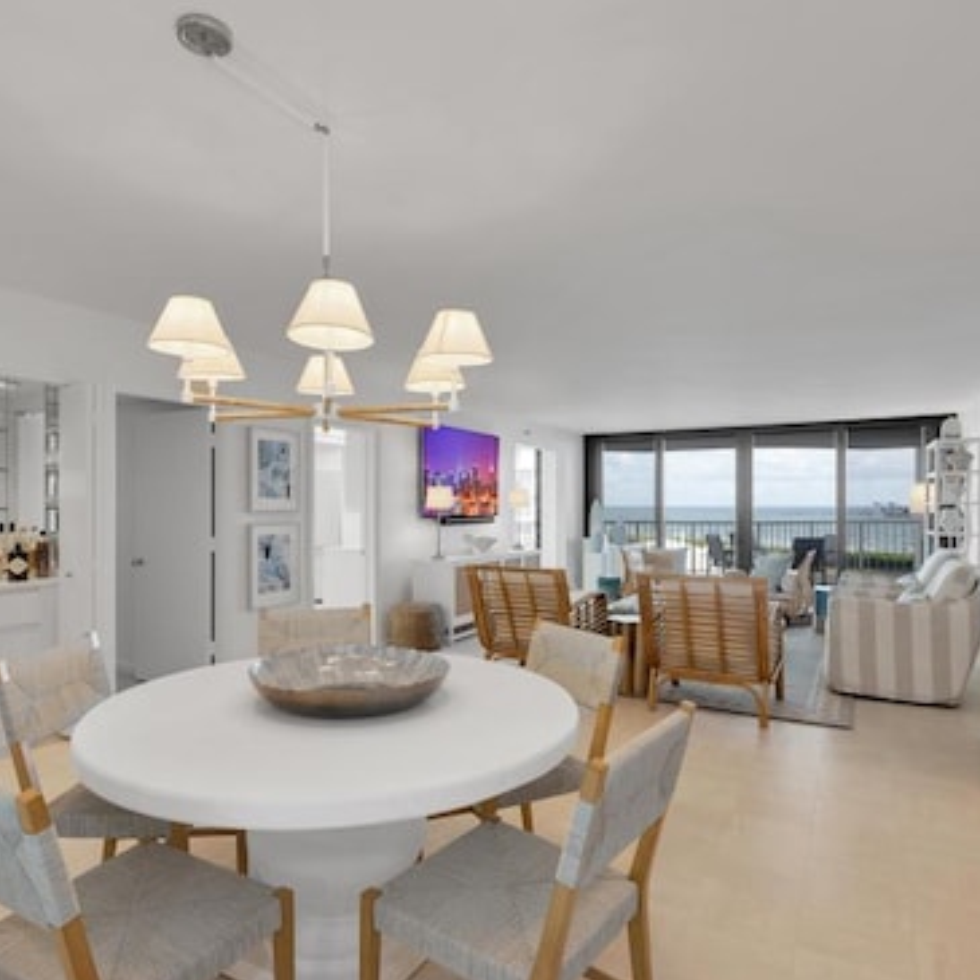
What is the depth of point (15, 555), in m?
3.85
